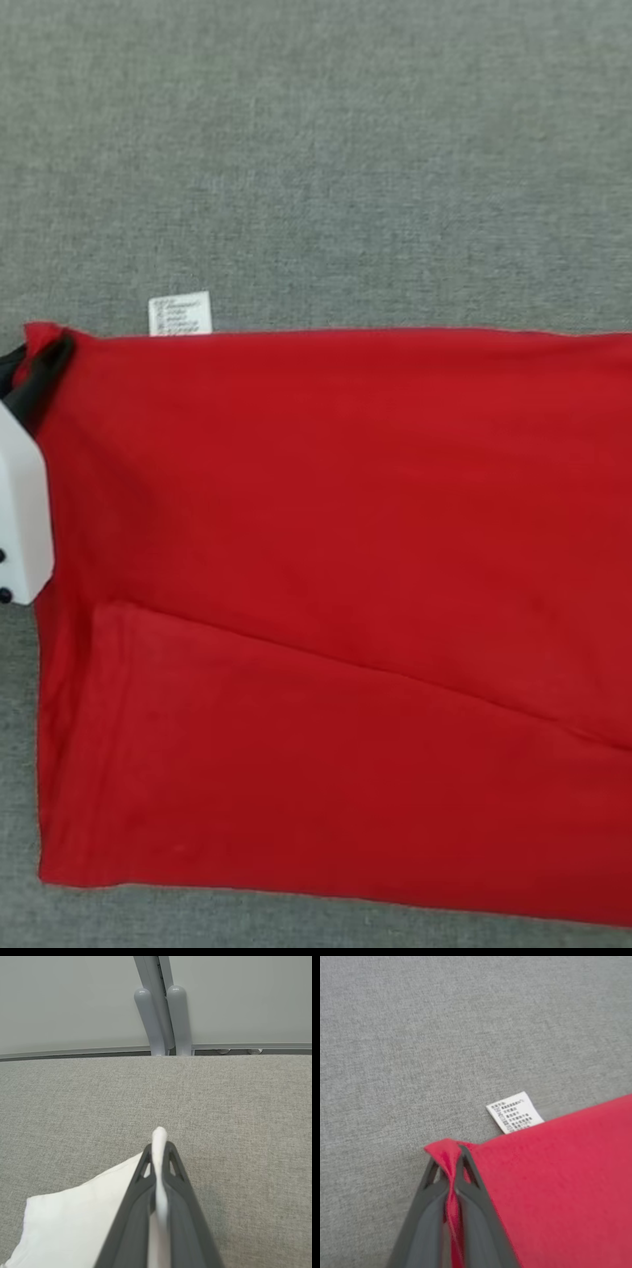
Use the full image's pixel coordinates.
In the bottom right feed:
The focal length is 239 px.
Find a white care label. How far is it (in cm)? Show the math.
Pixel: (514, 1112)
Edge pixels: (508, 1097), (520, 1129)
Apparent size = √((520 − 508)² + (1129 − 1097)²) = 34 px
Actual size ≈ 2.0 cm
Distance = focal length × actual size / apparent size = 239 × 2.0 / 34 = 14.1 cm
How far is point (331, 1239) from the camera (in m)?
0.103
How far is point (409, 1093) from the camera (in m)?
0.132
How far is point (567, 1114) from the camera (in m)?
0.141
